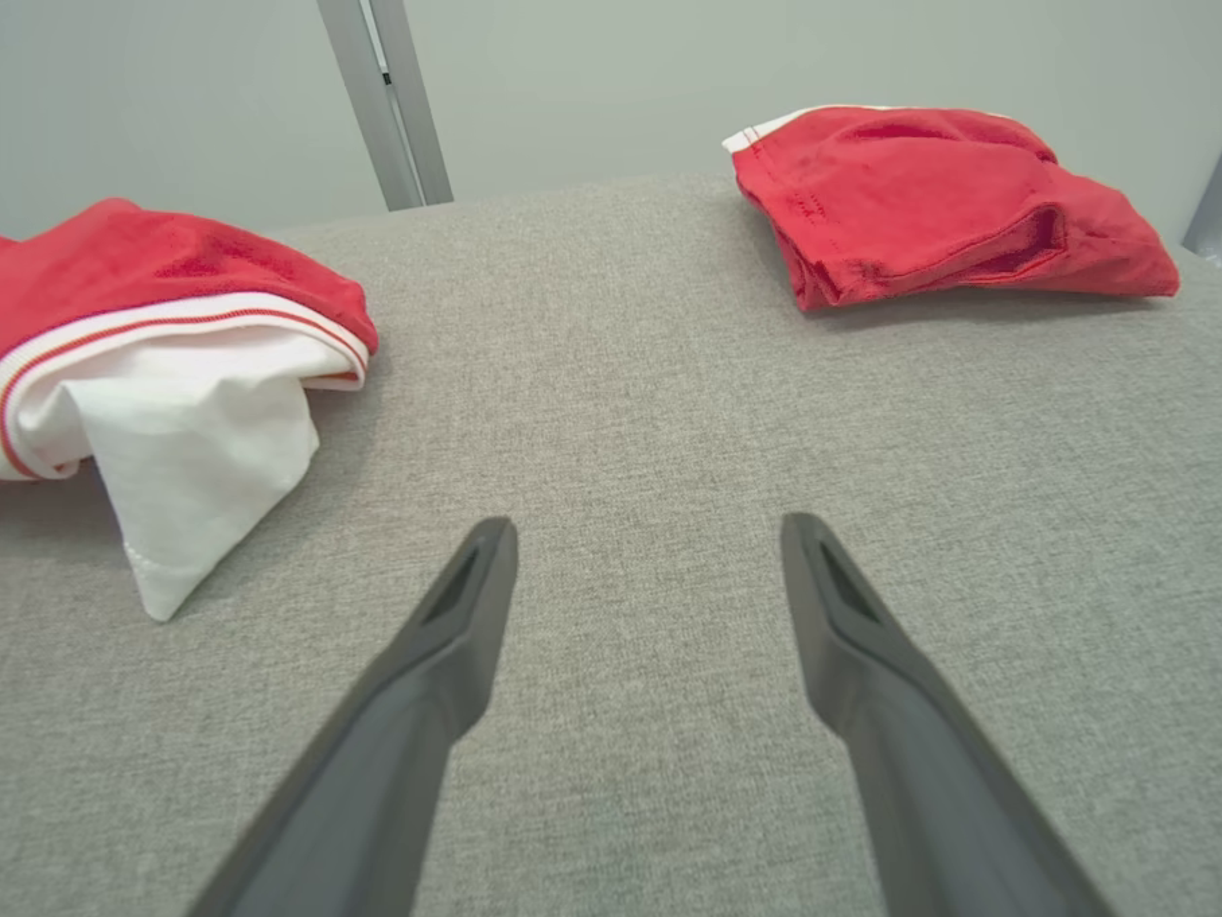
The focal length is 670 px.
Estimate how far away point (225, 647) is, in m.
0.180
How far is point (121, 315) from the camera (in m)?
0.187
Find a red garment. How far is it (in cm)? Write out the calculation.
Location: (921, 199)
Opposite edges: (762, 211), (1122, 196)
Apparent span = sqrt((1122 - 762)^2 + (211 - 196)^2) = 360 px
True span ≈ 14.2 cm
Depth = focal length * true span / apparent span = 670 * 14.2 / 360 = 26.4 cm
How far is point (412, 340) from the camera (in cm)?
27.6
